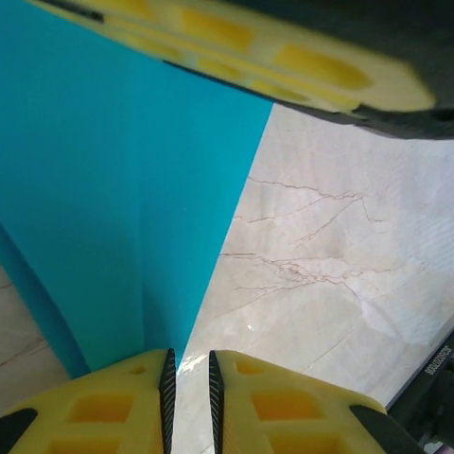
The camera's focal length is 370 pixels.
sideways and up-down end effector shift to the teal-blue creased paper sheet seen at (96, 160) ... 1.9 centimeters left; 5.2 centimeters up
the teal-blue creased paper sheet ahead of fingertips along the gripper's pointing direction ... 0.5 centimeters
